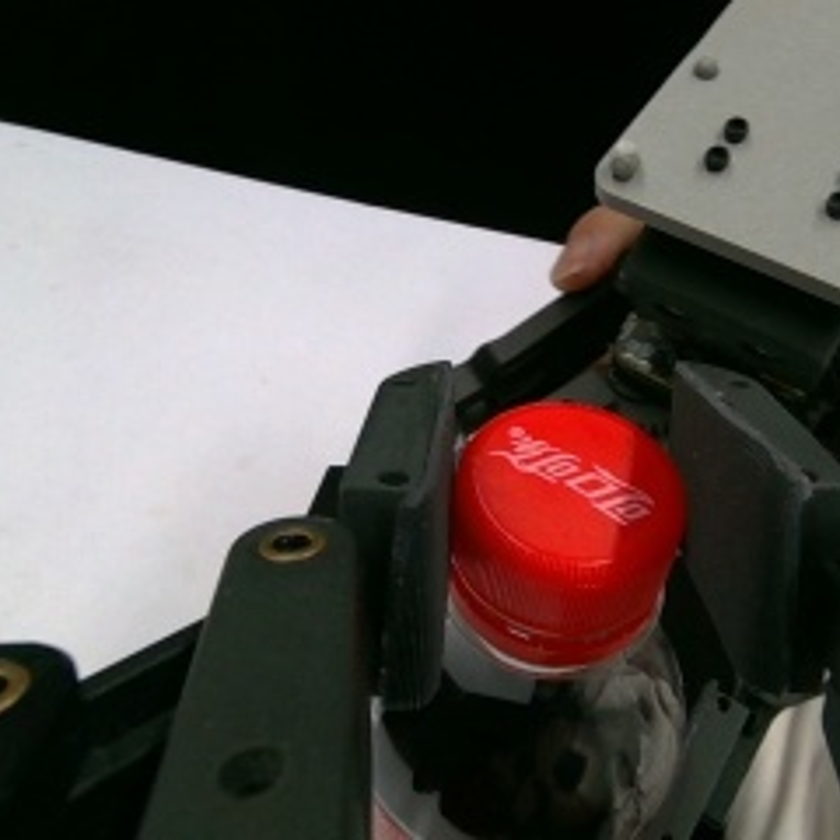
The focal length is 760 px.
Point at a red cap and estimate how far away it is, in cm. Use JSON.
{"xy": [568, 498], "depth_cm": 10.2}
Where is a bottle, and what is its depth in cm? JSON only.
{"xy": [533, 754], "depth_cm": 13.7}
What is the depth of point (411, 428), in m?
0.094
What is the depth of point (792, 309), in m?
0.158
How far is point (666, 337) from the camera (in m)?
0.179
